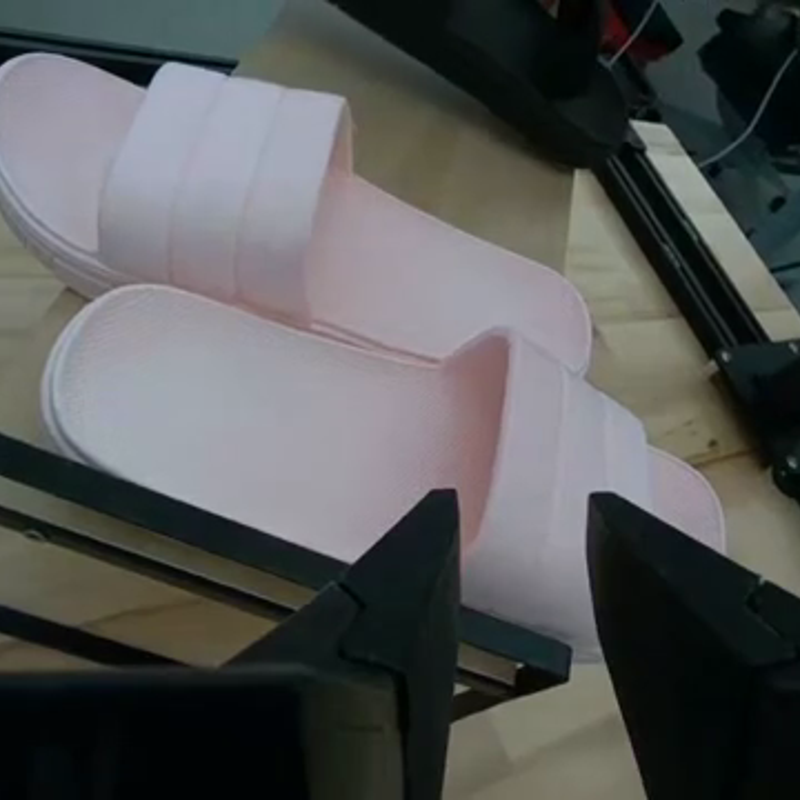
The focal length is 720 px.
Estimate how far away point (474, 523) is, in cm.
21.5
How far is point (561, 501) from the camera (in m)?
0.229
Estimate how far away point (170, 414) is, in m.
0.214
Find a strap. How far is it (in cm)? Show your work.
Pixel: (234, 147)
Opposite edges: (116, 158), (319, 207)
Size in pixels = √((319 − 116)² + (207 − 158)²) = 209 px
Actual size ≈ 6.9 cm
Distance from the camera = focal length × actual size ÷ size in pixels = 720 × 6.9 ÷ 209 = 23.8 cm
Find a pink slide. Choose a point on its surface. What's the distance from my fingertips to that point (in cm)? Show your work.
Where the fingertips would meet: at (524, 533), depth ≈ 11.0 cm
Pink slide: at (178, 185), depth ≈ 24.1 cm
Ahead = object depth − fingertip depth = 24.1 − 11.0 = 13.1 cm
Right of the fingertips ≈ -10.4 cm
Down from the fingertips ≈ -9.4 cm
Straight-line distance = √(ahead² + right² + down²) = √(13.1² + (-10.4)² + (-9.4)²) = 19.2 cm
